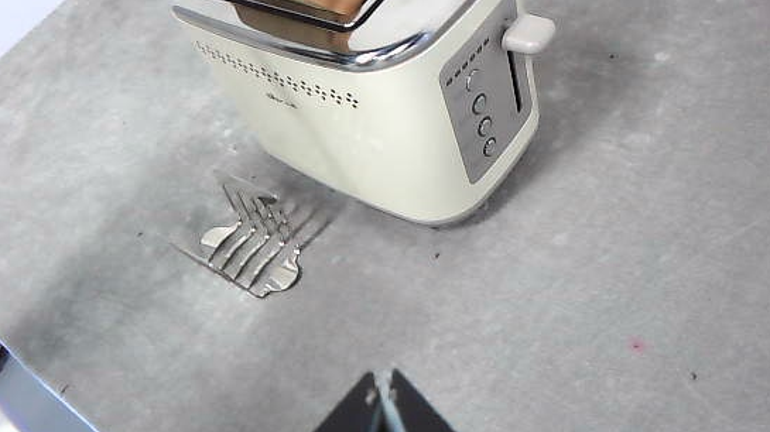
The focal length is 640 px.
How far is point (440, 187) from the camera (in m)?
0.449
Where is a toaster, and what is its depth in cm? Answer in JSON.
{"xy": [401, 103], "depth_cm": 38.5}
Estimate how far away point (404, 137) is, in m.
0.408
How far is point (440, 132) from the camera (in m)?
0.409
